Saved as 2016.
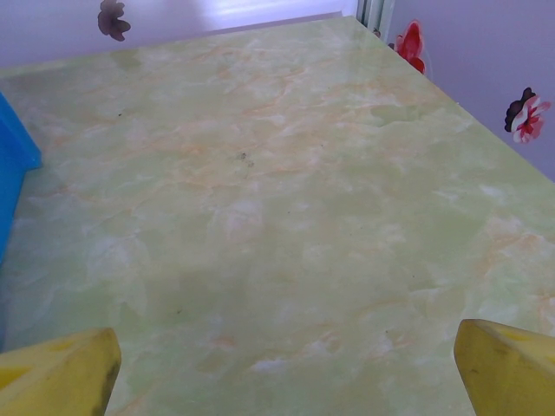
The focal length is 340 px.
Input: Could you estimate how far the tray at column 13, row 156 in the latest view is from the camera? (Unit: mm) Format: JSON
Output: {"estimate_mm": 226}
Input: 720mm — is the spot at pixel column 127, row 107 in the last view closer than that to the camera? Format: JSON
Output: {"estimate": true}
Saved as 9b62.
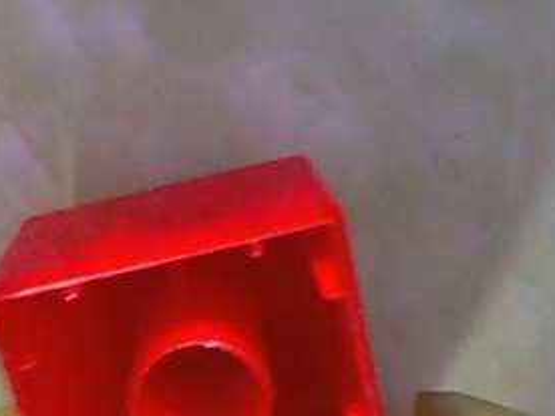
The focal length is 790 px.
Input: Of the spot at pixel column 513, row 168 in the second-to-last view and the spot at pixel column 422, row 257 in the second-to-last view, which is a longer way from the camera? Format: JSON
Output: {"estimate": "spot at pixel column 513, row 168 in the second-to-last view"}
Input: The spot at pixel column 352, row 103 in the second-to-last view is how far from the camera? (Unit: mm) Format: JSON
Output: {"estimate_mm": 285}
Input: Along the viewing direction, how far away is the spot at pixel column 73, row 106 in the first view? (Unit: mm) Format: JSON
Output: {"estimate_mm": 295}
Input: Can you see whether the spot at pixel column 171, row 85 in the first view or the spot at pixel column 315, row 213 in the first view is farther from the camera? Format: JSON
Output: {"estimate": "spot at pixel column 171, row 85 in the first view"}
